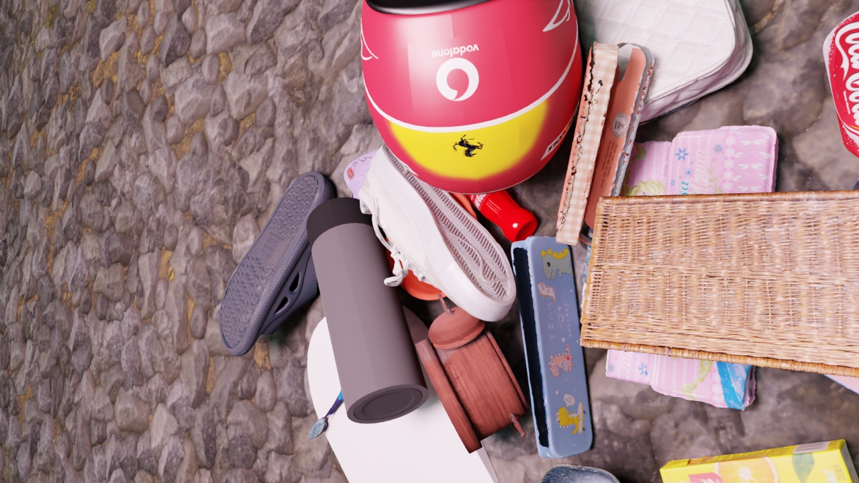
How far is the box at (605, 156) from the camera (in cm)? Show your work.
Edges: (625, 43), (587, 245)
Real size parallel to the image plane ≈ 18.2 cm
Size in pixels = √((625 − 587)² + (245 − 43)²) = 206 px
Focal length ≈ 620 px
Distance = focal length × real size ÷ size in pixels = 620 × 18.2 ÷ 206 = 54.8 cm
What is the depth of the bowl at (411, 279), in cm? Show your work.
Edges: (400, 286), (476, 217)
Real size parallel to the image plane ≈ 11.5 cm
Size in pixels = √((476 − 400)² + (286 − 217)²) = 103 px
Distance = focal length × real size ÷ size in pixels = 620 × 11.5 ÷ 103 = 69.2 cm
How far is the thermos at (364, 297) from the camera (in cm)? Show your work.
Edges: (337, 197), (393, 419)
Real size parallel to the image plane ≈ 24.8 cm
Size in pixels = √((393 − 337)² + (419 − 197)²) = 229 px
Distance = focal length × real size ÷ size in pixels = 620 × 24.8 ÷ 229 = 67.1 cm
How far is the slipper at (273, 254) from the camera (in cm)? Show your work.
Edges: (334, 187), (228, 352)
Real size parallel to the image plane ≈ 27.0 cm
Size in pixels = √((334 − 228)² + (352 − 187)²) = 196 px
Distance = focal length × real size ÷ size in pixels = 620 × 27.0 ÷ 196 = 85.4 cm
